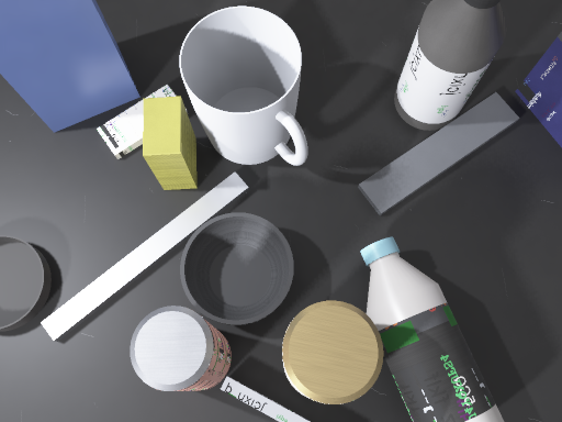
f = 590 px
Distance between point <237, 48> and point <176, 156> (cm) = 11.7
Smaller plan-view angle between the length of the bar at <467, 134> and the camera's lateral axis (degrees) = 35
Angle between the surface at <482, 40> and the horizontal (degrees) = 62
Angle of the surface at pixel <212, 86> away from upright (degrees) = 4
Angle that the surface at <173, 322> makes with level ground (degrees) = 0
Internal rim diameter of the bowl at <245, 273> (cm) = 8.6
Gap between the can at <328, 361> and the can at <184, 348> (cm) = 4.3
